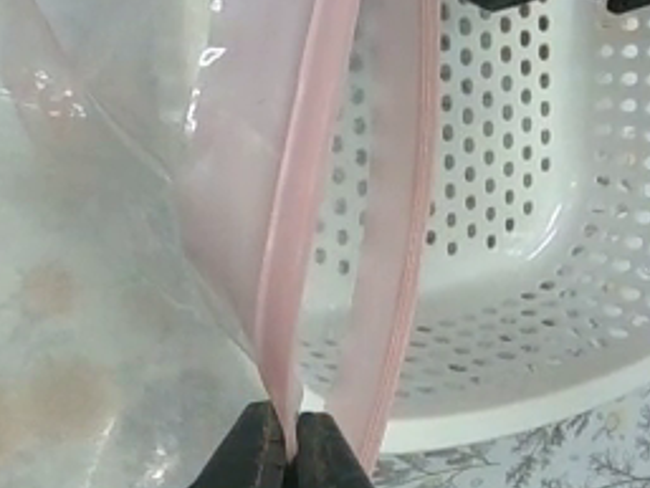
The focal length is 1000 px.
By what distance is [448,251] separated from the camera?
1.367 feet

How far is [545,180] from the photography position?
1.444 ft

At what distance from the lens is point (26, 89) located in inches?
12.77

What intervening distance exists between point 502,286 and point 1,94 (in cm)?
21.9

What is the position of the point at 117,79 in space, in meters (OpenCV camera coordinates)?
(-0.071, -0.055, 0.340)

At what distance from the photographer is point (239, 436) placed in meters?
0.126

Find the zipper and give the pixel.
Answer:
[330,77]

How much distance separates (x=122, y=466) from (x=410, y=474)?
133 millimetres

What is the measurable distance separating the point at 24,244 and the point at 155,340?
0.059m

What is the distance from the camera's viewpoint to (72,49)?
1.086 ft

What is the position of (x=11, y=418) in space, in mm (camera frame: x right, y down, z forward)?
(-107, 60, 332)

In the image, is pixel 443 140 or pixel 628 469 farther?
pixel 628 469

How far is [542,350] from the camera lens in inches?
14.77

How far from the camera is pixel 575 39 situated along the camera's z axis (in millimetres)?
435

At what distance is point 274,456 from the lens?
0.391 feet

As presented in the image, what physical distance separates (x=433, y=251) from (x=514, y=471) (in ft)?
0.396
